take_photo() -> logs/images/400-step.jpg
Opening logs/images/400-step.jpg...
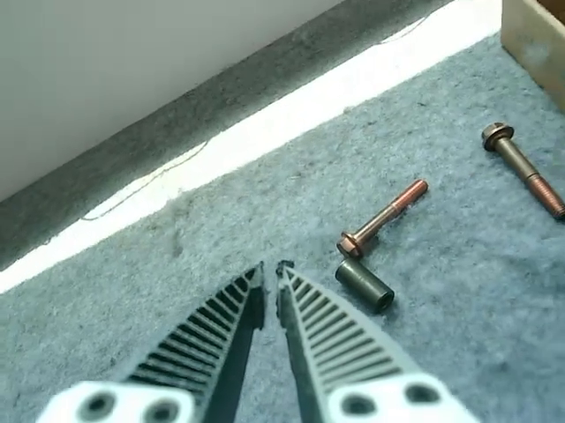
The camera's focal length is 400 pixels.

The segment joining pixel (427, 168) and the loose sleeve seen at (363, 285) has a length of 11 centimeters.
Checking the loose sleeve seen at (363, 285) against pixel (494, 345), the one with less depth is pixel (494, 345).
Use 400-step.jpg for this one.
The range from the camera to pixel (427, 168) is 29 centimeters.
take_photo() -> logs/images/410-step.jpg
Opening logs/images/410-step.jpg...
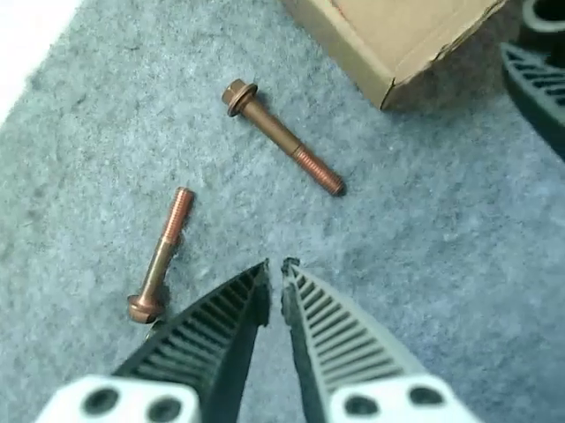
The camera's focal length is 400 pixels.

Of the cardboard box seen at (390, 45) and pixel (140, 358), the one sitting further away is the cardboard box seen at (390, 45).
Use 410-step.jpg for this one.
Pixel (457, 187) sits 20 centimeters from the camera.
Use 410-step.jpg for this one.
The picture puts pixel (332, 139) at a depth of 21 centimeters.
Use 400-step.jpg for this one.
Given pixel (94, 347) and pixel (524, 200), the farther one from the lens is pixel (94, 347).
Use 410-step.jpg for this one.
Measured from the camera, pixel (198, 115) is 22 centimeters away.
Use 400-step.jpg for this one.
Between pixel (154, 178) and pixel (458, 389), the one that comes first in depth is pixel (458, 389).
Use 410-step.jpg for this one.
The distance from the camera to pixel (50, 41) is 23 centimeters.
